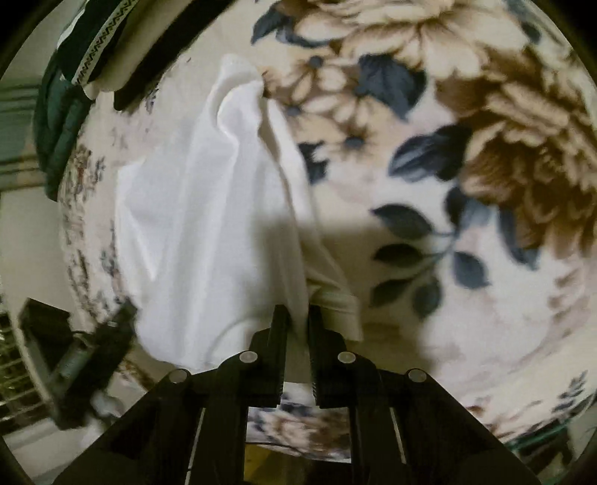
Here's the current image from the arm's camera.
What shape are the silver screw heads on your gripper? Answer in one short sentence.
The screw heads are round.
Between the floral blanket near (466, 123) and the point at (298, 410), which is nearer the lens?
the floral blanket near (466, 123)
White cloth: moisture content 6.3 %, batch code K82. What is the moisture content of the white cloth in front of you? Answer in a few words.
6.3 %
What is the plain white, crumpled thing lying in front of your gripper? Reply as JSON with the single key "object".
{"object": "piece of cloth"}
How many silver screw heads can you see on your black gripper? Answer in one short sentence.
There are four silver screw heads on the gripper.
